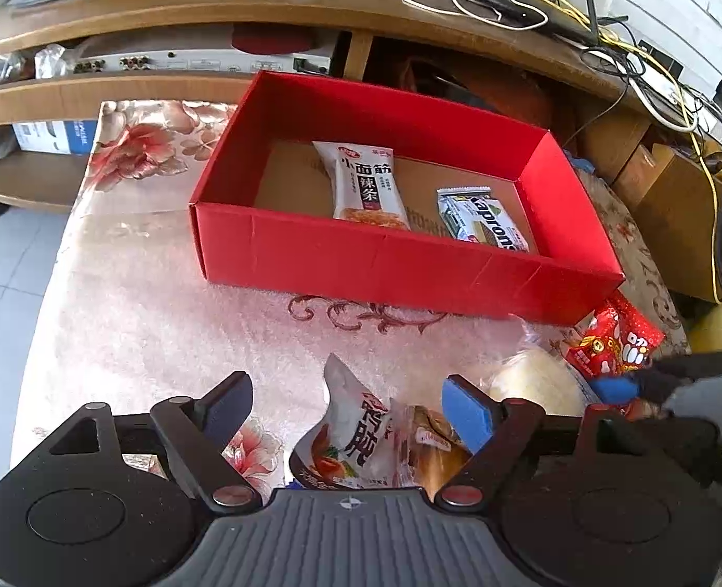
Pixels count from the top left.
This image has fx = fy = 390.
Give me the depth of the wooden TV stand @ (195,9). The depth is 0.245 m.
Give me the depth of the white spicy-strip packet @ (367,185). The depth is 0.293 m.
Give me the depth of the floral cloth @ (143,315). The depth is 0.217 m.
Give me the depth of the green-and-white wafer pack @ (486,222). The depth is 0.300 m.
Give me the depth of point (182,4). The depth is 0.242 m.
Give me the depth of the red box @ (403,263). The depth is 0.221 m.
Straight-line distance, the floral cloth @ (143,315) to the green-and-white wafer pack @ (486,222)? I get 0.261 m.
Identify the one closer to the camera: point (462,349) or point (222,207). The nearer one is point (222,207).
